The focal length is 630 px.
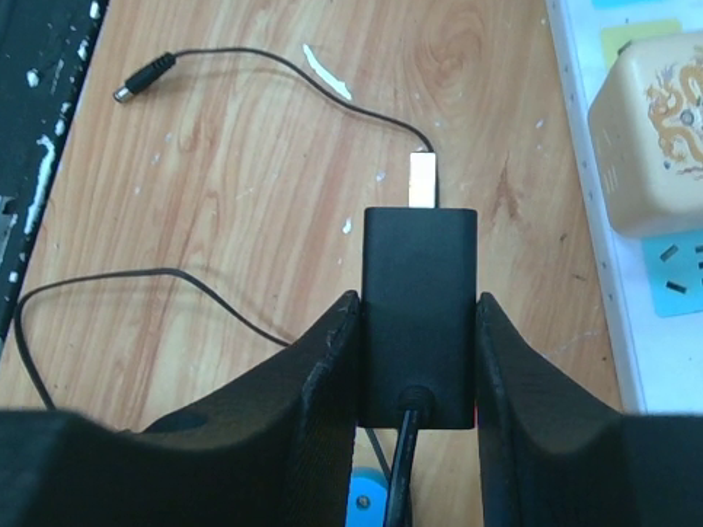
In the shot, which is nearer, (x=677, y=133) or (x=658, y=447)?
(x=658, y=447)

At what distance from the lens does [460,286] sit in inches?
5.30

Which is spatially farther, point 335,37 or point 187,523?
point 335,37

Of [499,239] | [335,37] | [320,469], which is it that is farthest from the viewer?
[335,37]

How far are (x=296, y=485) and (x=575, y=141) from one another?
21.7 cm

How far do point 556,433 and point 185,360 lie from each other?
0.784 ft

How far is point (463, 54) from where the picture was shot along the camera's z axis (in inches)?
10.87

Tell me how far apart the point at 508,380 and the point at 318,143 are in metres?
0.209

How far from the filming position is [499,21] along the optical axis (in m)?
0.274

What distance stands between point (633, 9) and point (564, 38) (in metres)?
0.030

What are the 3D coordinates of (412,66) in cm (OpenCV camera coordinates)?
(2.8, -9.0, 28.0)

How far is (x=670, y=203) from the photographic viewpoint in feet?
0.561

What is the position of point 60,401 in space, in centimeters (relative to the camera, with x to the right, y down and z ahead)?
(-12.5, 5.9, 29.7)

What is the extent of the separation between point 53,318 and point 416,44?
20.4cm

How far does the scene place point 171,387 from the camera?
28.9 cm

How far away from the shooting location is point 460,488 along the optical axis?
263 mm

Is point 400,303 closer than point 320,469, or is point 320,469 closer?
point 320,469

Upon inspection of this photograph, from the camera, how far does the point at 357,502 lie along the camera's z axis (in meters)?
0.258

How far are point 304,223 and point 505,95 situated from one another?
107mm

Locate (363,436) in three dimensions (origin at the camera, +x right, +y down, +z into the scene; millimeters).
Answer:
(6, 72, 271)

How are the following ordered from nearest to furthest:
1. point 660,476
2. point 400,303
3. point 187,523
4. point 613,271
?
1. point 660,476
2. point 187,523
3. point 400,303
4. point 613,271

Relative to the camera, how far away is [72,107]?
1.015ft

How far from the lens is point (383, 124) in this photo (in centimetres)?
28.1
